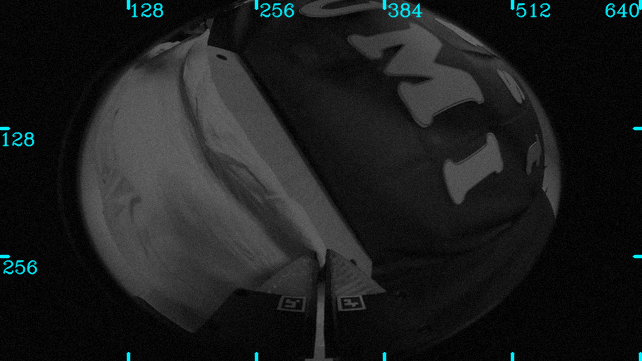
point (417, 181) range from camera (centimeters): 37.0
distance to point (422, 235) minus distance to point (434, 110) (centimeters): 15.5
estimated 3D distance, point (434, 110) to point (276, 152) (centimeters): 41.0
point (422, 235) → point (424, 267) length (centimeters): 27.0
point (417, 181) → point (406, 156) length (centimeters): 8.3
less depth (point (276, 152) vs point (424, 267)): point (276, 152)
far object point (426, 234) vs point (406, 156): point (426, 234)
